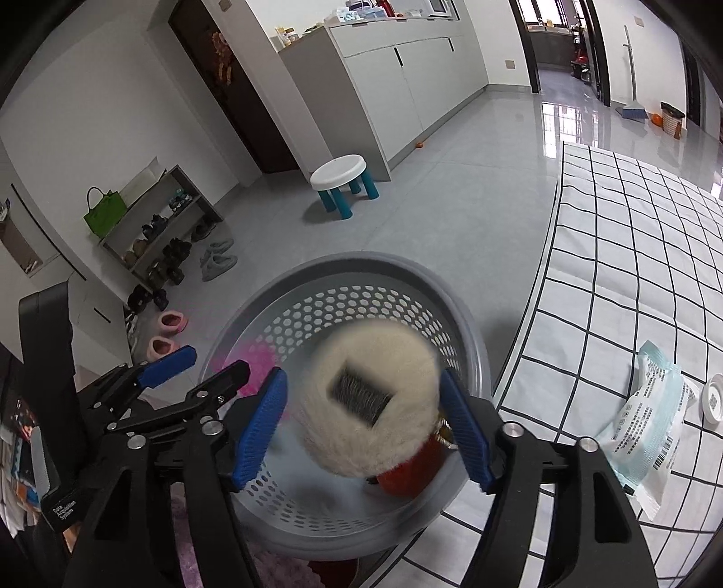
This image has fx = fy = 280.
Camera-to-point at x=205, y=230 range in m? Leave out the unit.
1.81

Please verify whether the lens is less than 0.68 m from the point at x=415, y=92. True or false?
false

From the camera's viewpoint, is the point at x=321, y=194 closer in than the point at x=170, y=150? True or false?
true

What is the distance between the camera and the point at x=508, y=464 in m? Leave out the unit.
0.06

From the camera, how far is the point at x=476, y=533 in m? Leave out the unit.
0.11

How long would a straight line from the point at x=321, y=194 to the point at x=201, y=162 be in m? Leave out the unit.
1.43

